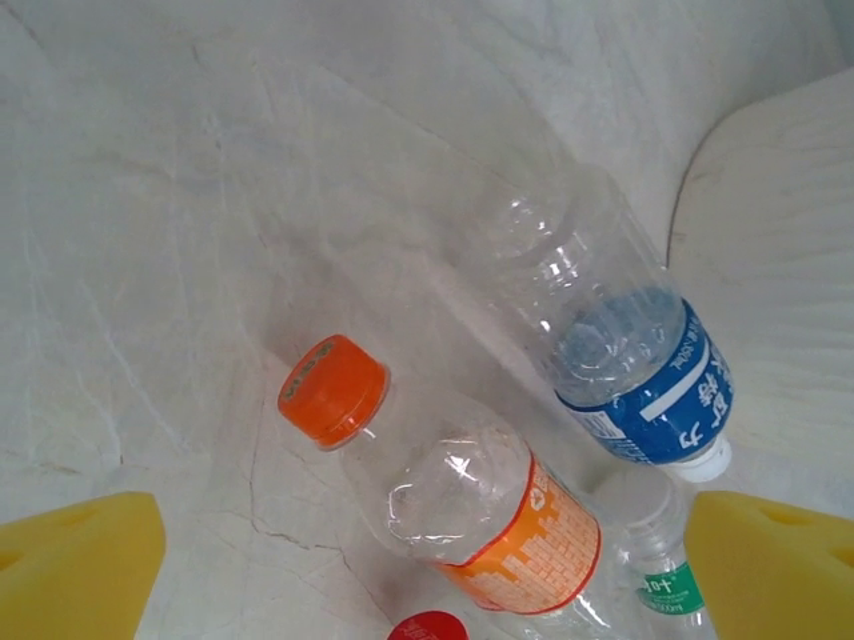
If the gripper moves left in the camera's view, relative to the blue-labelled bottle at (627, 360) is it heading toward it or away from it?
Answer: away from it
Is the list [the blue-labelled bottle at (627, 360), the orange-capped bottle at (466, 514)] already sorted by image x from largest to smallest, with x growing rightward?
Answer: yes
